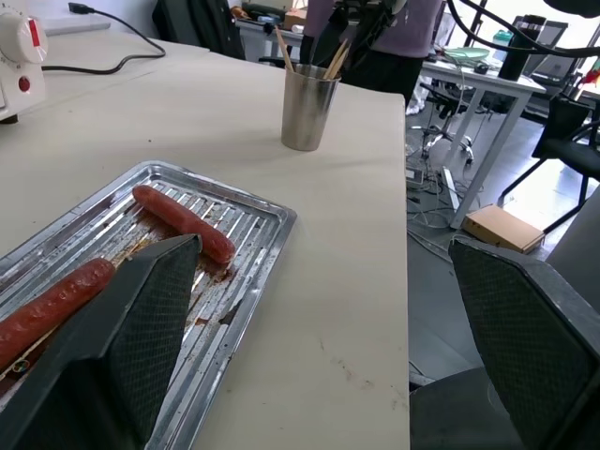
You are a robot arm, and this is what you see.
<question>Could you check which is nearer to the camera, the wooden skewer at column 288, row 60 or the silver tray?</question>
<answer>silver tray</answer>
<question>What would a ruler say the shiny grey cylinder is, lengthwise? Use inches. Number only.</question>
<answer>4</answer>
<question>Would the shiny grey cylinder make it through a 1.2 in-wide passage?</question>
<answer>no</answer>
<question>Is it the red-brown sausage at column 161, row 205 or the shiny grey cylinder that's farther from the camera?</question>
<answer>shiny grey cylinder</answer>
